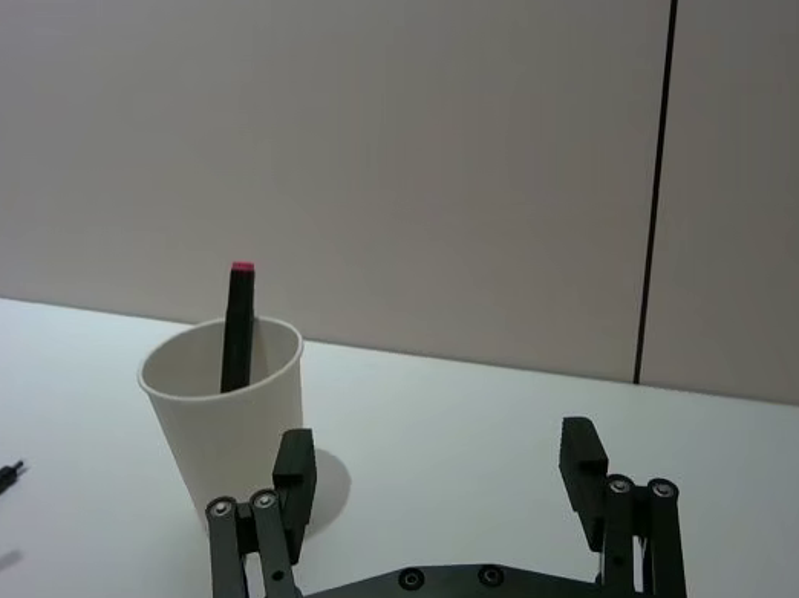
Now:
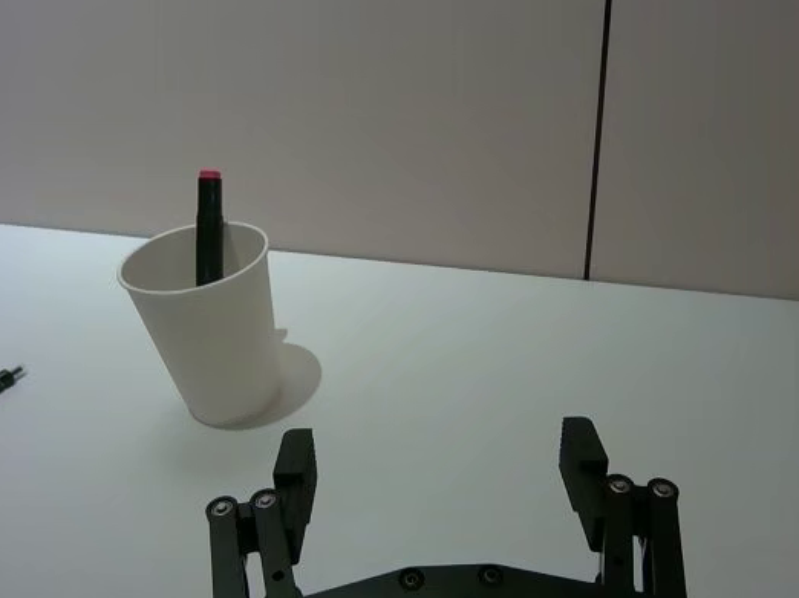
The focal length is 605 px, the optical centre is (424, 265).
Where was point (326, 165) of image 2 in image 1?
[362, 256]
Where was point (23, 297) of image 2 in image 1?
[40, 386]
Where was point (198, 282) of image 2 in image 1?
[223, 382]
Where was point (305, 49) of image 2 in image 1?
[346, 140]
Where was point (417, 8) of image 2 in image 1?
[462, 101]
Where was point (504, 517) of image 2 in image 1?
out of view
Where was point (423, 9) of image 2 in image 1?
[468, 102]
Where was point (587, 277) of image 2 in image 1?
[637, 380]
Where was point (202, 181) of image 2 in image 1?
[234, 273]
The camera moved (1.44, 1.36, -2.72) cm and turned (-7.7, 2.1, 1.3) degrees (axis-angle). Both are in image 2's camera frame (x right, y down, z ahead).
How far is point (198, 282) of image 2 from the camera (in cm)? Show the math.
In image 1: (223, 382)
Lens distortion: small
Corrected for the turn = (223, 382) rotated by (7.7, -2.1, -1.3) degrees = (204, 305)
Disparity in y = 305 - 282 = 23 px
Pixels from centre = 305 - 265 = 40 px
Depth = (focal length · move down - pixels from centre · move ahead) / disparity = (605 · 1.36 - 40 · (-2.72)) / 23 = (822.8 - (-108.8)) / 23 = 931.6 / 23 = 40.5 cm
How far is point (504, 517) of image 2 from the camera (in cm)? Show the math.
In image 1: out of view, so can't triangulate
Depth by eye ≈ 33.3 cm
